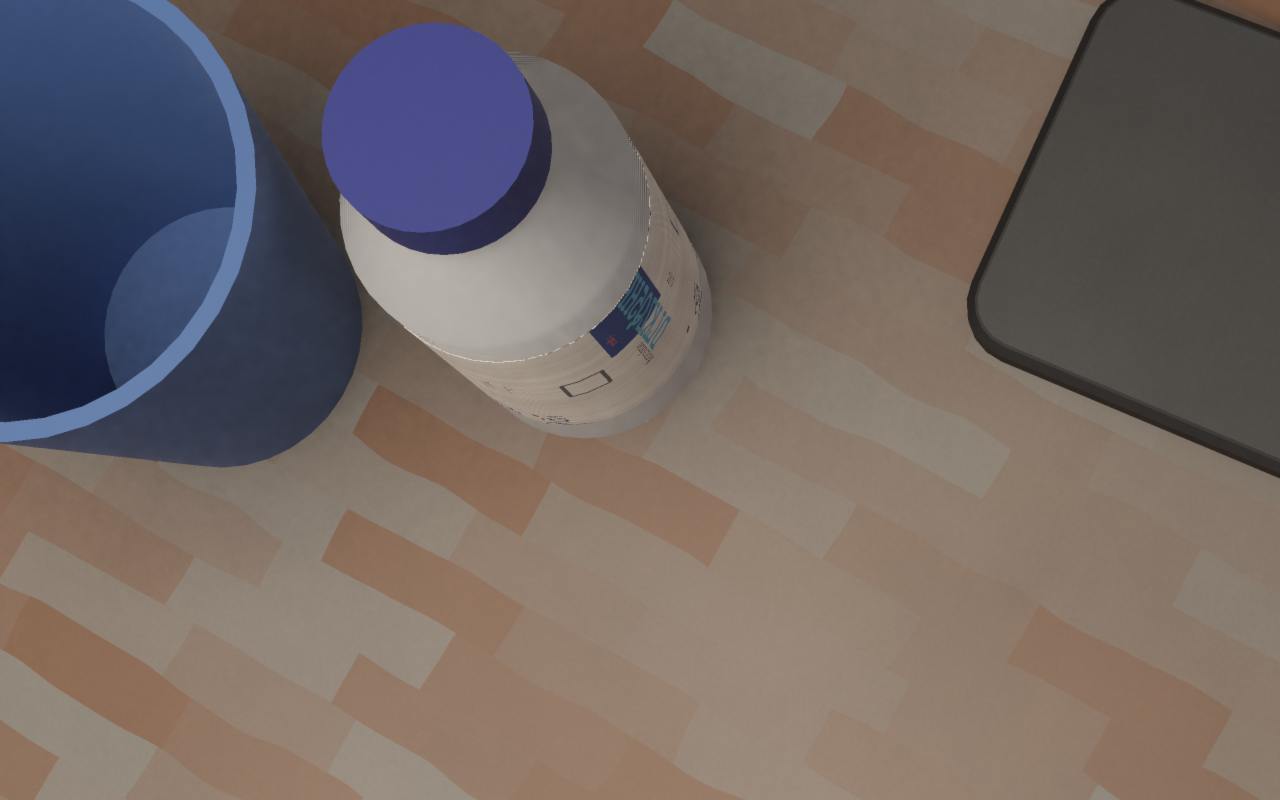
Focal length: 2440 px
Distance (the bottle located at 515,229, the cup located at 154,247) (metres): 0.140
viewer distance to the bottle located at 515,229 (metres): 0.348
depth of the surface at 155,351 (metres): 0.463
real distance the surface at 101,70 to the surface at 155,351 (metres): 0.072
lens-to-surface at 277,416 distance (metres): 0.430
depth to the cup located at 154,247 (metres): 0.467
